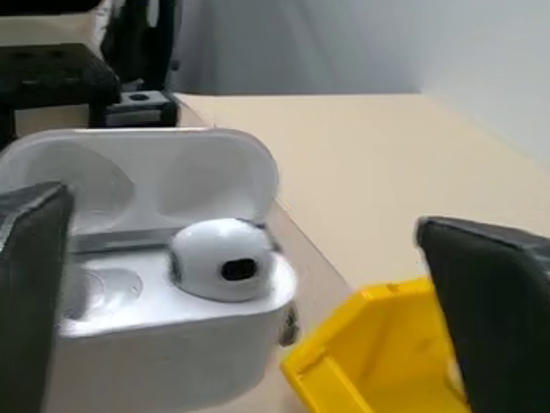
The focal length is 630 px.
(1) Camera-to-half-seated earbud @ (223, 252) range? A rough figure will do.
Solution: 11cm
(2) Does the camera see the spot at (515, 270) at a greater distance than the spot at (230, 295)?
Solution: no
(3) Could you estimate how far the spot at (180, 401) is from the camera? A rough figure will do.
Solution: 12cm
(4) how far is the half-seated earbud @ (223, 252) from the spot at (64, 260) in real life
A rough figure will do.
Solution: 3cm
